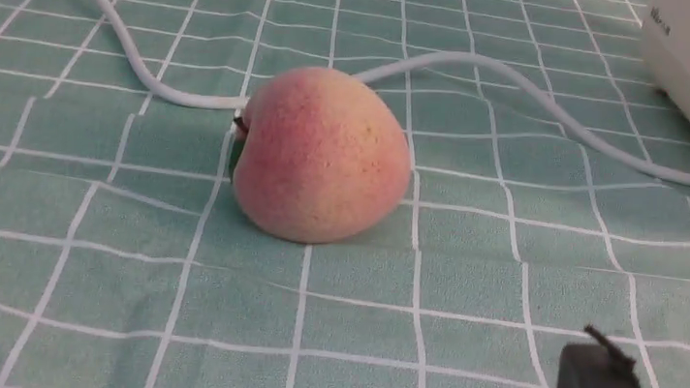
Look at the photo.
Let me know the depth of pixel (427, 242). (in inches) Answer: about 15.3 inches
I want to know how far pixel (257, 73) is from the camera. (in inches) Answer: about 19.2 inches
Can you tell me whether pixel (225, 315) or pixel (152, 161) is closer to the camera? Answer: pixel (225, 315)
